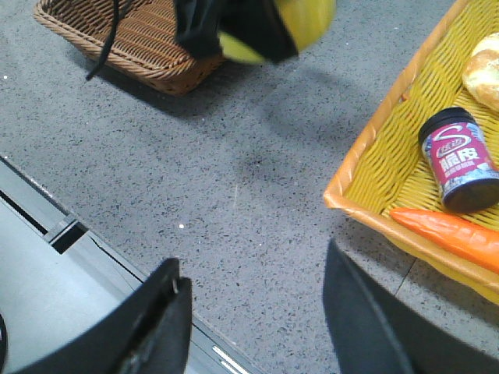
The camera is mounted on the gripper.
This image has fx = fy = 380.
Pushing it away from the image centre, which direction does the toy carrot go: right or left?
right
If the goal is to get the yellow basket at column 383, row 174 nearer the photo's vertical midline, should I tap its right or left side?
right
Would an arrow drawn from the gripper pointing toward the toy carrot aim to the right or left?
right
